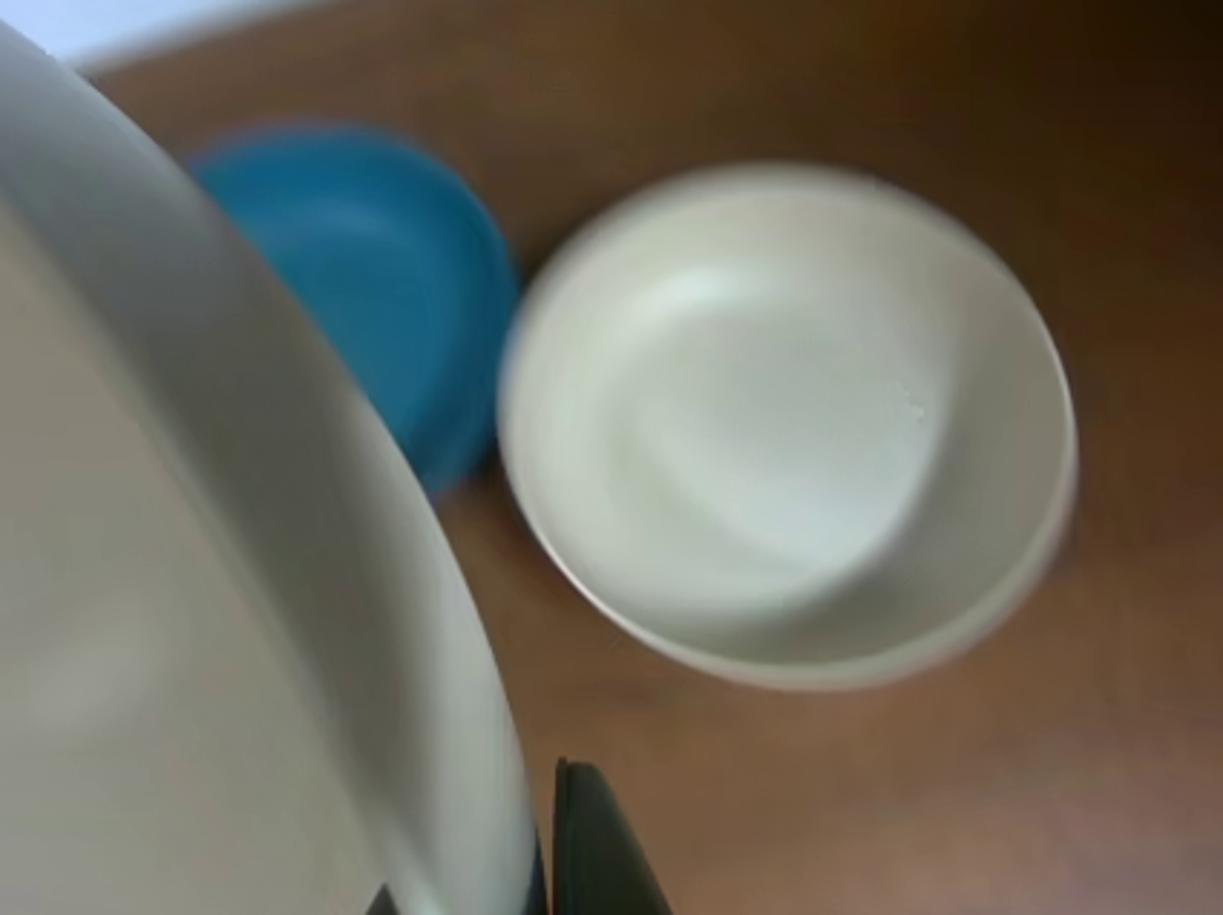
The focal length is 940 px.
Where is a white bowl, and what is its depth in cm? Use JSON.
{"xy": [789, 421], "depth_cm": 39.5}
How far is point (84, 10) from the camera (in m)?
0.495
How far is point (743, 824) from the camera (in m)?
0.341
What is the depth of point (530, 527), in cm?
39.4
